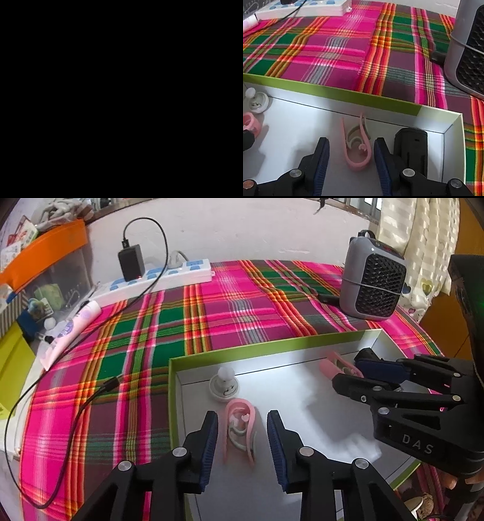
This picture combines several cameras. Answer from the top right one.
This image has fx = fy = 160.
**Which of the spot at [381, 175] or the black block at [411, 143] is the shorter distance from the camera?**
the spot at [381, 175]

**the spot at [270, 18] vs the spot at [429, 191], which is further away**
the spot at [270, 18]

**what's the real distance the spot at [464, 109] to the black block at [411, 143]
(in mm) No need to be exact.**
95 mm

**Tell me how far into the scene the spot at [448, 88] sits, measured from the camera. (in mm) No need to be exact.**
177 mm

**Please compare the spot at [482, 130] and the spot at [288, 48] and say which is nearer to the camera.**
the spot at [482, 130]

